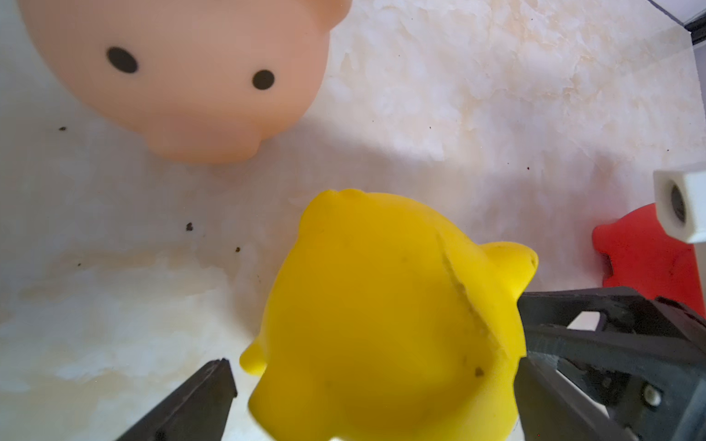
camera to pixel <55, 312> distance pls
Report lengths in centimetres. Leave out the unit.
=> 14.0
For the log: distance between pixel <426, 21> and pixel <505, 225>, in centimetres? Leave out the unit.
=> 17.1
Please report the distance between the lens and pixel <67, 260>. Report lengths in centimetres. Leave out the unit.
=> 14.3
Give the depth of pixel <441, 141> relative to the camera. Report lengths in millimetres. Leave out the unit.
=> 234
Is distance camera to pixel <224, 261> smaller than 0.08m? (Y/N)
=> N.
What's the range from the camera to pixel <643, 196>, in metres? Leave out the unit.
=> 0.352
